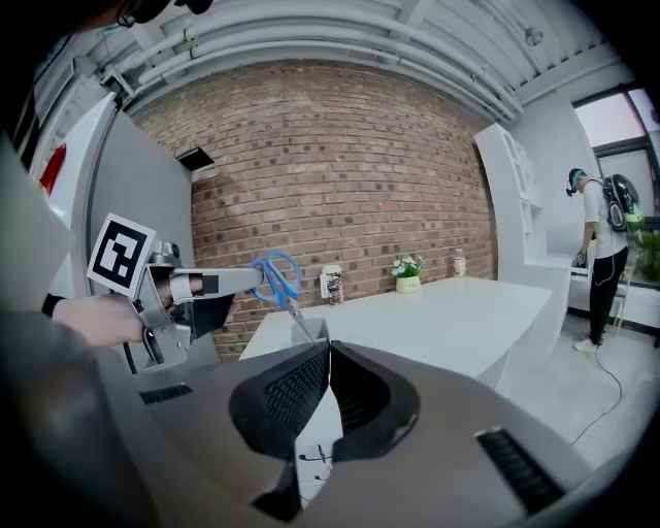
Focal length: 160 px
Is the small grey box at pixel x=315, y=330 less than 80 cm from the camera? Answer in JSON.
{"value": true}

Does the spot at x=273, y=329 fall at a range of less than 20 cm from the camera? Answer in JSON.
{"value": false}

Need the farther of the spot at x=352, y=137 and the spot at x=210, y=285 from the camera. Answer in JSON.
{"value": "spot at x=352, y=137"}

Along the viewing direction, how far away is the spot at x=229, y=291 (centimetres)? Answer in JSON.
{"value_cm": 15.3}

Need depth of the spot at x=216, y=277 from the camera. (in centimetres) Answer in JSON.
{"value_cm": 14.1}

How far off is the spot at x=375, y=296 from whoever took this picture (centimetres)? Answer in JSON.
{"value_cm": 77.5}

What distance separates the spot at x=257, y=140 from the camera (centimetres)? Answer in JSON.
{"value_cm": 64.6}

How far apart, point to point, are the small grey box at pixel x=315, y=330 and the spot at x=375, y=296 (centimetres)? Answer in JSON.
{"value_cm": 47.9}

